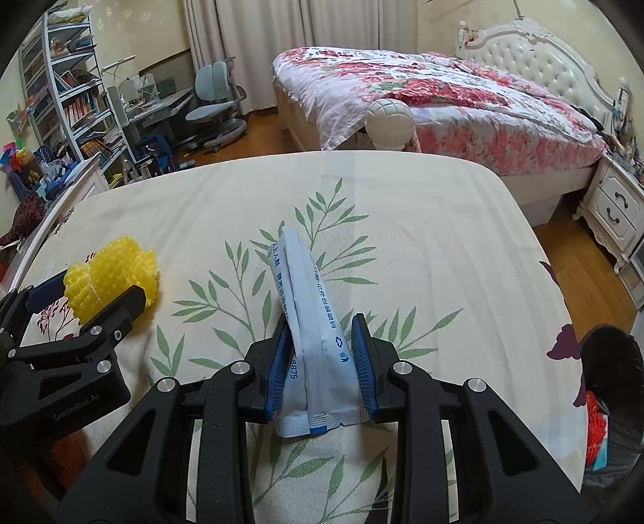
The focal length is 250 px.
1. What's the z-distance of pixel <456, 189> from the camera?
198 mm.
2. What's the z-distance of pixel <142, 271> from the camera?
127 mm.
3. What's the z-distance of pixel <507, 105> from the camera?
495 mm.
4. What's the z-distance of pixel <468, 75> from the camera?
792 mm.
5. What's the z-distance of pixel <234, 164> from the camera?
258 mm.
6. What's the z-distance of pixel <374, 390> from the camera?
70 mm.
